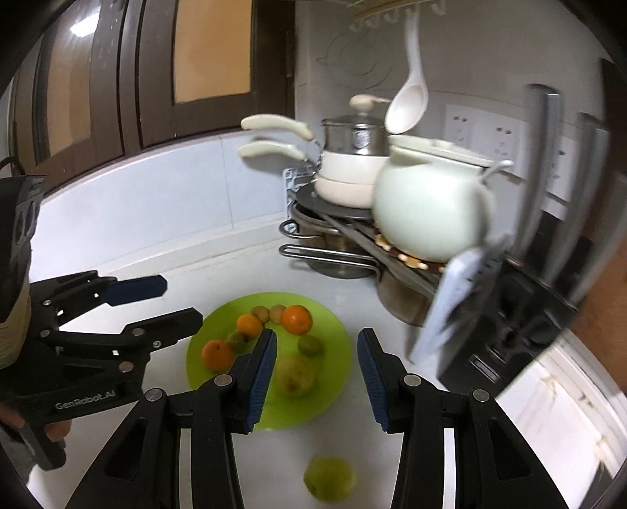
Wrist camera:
Of the two, the point at (x=431, y=364) and the point at (x=392, y=397), which is closest to the camera?
The point at (x=392, y=397)

depth of the point at (x=218, y=353)
Give it in mm. No need to be exact. Say it as you would aloud.
Two hundred sixty-four millimetres

Tell which is farther away: the point at (x=446, y=317) or the point at (x=446, y=333).
The point at (x=446, y=333)

